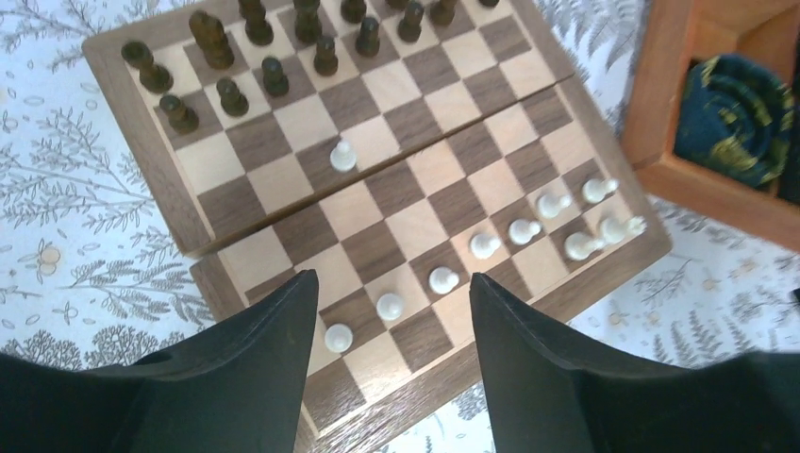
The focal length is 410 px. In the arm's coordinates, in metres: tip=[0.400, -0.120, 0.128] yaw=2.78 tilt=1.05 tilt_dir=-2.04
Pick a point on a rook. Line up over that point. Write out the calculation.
Rook: at (623, 227)
Spot straight below the gripper: (368, 288)
Gap right in the picture ~ 0.169 m
Gap up in the picture ~ 0.040 m
Picture right, in the arm's axes = (cos(yaw), sin(yaw)) = (cos(2.78), sin(2.78)) = (-0.935, 0.354)
Picture up, in the arm's axes = (-sin(yaw), cos(yaw)) = (-0.354, -0.935)
Move = gap right * picture right + gap up * picture up = 0.169 * (-0.935, 0.354) + 0.040 * (-0.354, -0.935) = (-0.172, 0.022) m
Goal = tip + move = (0.400, -0.120) + (-0.172, 0.022) = (0.228, -0.098) m
Distance to move = sqrt((-0.172)**2 + 0.022**2) = 0.173 m
Lined up already (within 0.02 m)? 0.173 >= 0.02, so no
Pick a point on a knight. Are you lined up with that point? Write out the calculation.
Knight: at (585, 246)
Spot straight below the gripper: (368, 288)
Gap right in the picture ~ 0.133 m
Gap up in the picture ~ 0.026 m
Picture right, in the arm's axes = (cos(yaw), sin(yaw)) = (cos(2.78), sin(2.78)) = (-0.935, 0.354)
Picture up, in the arm's axes = (-sin(yaw), cos(yaw)) = (-0.354, -0.935)
Move = gap right * picture right + gap up * picture up = 0.133 * (-0.935, 0.354) + 0.026 * (-0.354, -0.935) = (-0.134, 0.023) m
Goal = tip + move = (0.400, -0.120) + (-0.134, 0.023) = (0.266, -0.097) m
Distance to move = sqrt((-0.134)**2 + 0.023**2) = 0.136 m
Lined up (within 0.02 m)? 0.136 >= 0.02, so no
